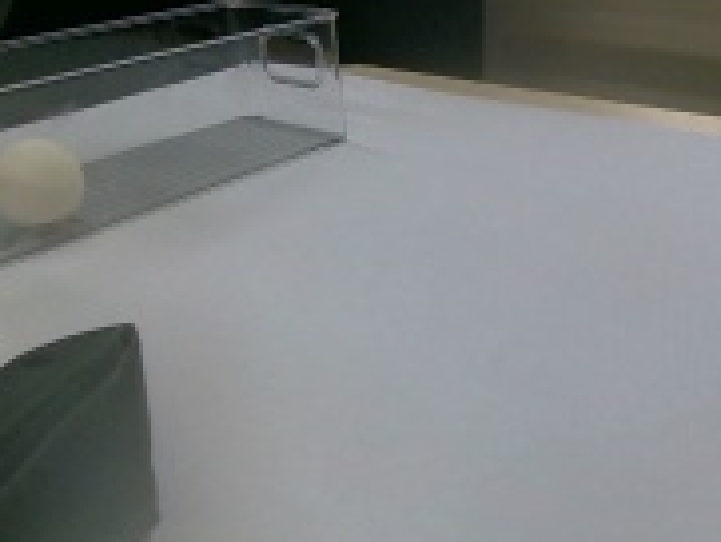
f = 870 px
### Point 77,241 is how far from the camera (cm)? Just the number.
41.4

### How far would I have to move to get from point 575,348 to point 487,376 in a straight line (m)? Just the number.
0.032

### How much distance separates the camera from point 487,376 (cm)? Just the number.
27.2

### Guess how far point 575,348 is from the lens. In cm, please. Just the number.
27.9

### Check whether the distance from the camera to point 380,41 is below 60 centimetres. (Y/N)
N.

